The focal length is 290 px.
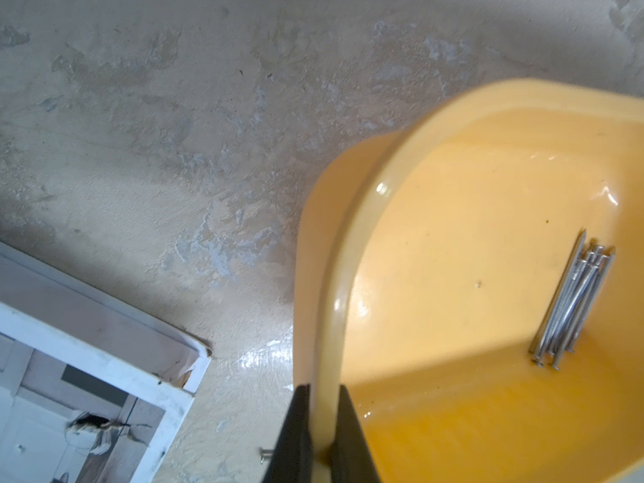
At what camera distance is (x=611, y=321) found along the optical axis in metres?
0.20

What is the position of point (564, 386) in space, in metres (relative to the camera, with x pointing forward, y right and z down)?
(0.191, 0.163, 0.091)

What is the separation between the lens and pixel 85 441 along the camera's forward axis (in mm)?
157

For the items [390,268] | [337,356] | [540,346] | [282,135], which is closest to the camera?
[337,356]

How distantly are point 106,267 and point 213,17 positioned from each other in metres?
0.15

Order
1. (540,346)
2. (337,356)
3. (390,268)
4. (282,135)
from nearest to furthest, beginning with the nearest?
(337,356) < (390,268) < (282,135) < (540,346)

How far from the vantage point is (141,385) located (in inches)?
5.96

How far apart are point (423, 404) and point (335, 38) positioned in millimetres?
214

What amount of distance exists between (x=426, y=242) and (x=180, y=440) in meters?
0.21

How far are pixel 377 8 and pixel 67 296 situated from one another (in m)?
0.24

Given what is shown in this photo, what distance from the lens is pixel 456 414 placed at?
17.2cm

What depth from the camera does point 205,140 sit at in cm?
17.4

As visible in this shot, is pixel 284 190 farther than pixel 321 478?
Yes

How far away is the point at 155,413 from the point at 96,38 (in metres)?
0.20

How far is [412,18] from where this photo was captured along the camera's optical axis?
0.557ft

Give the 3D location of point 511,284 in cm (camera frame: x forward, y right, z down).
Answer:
(18.8, 12.6, 2.6)

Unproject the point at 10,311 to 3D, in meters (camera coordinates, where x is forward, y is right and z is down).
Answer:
(0.141, -0.151, 0.032)

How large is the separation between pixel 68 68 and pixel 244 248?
136 millimetres

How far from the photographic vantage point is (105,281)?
0.18 metres

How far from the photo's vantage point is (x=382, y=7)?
6.60 inches

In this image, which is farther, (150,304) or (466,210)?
(150,304)

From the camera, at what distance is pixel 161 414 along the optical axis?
156mm

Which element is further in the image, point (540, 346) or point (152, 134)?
point (540, 346)
